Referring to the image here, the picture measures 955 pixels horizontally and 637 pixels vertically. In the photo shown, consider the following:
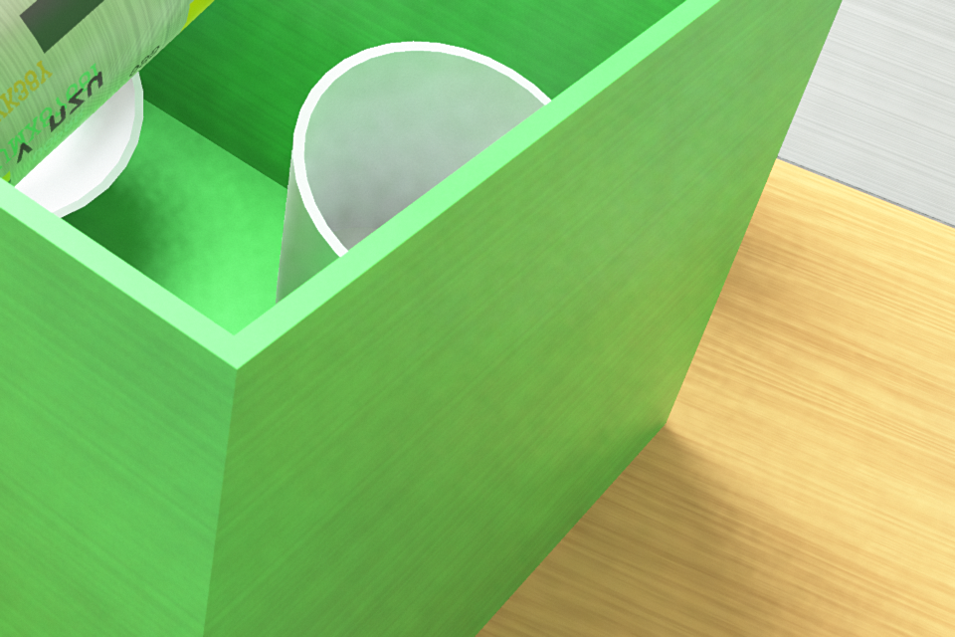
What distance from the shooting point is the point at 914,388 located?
0.588m

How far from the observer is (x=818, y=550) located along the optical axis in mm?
518

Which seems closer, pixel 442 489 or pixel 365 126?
pixel 442 489

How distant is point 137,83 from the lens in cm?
53.7

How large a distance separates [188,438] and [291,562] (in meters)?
0.057

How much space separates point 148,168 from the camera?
588 millimetres

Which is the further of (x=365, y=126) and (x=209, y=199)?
(x=209, y=199)

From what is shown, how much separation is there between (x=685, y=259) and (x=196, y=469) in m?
0.221

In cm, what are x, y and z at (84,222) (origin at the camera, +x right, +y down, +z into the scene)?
(-14.4, -3.5, 55.9)

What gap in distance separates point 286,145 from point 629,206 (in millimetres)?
254

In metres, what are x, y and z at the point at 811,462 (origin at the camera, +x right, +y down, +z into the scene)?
(0.120, 0.052, 0.548)

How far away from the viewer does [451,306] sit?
0.289 m

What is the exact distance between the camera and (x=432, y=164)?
0.480 meters

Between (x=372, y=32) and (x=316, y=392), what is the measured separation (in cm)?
29.5

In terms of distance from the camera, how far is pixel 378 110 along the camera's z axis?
0.457m

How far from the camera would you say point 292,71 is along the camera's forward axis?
56.1cm

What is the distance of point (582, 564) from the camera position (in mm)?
494

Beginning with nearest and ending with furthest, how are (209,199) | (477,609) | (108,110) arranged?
1. (477,609)
2. (108,110)
3. (209,199)

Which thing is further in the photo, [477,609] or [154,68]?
[154,68]

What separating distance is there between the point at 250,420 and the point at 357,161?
243 millimetres

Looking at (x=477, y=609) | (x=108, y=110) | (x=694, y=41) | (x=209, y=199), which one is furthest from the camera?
(x=209, y=199)

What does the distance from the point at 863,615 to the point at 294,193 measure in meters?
0.237

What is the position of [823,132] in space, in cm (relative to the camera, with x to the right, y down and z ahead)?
(49.5, -26.6, 219.0)
